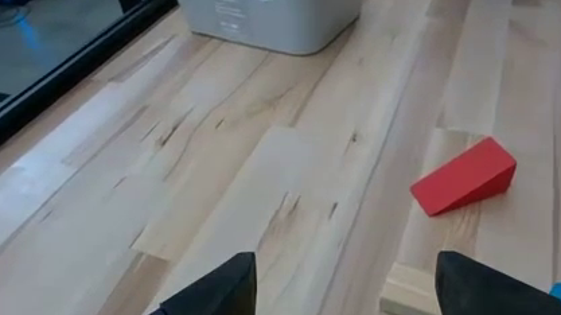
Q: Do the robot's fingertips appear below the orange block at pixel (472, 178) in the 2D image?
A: yes
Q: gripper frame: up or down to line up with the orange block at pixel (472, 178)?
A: down
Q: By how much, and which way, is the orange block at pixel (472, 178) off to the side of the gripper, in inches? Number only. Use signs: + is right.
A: +3.9
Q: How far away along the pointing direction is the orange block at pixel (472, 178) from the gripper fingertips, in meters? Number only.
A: 0.176
